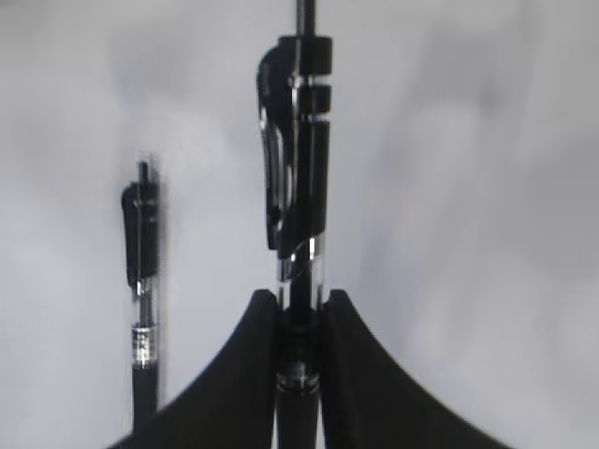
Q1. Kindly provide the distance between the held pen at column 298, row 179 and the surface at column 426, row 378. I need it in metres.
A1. roughly 0.157 metres

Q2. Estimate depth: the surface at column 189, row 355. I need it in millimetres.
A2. It's roughly 225 millimetres from the lens.

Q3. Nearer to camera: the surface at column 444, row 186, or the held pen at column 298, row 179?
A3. The held pen at column 298, row 179.

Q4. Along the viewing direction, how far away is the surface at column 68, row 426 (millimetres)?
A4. The camera is 238 millimetres from the surface at column 68, row 426.

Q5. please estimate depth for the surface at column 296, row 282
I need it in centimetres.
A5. That's 10.3 centimetres.

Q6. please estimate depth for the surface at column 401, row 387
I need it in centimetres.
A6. It's 7.5 centimetres away.

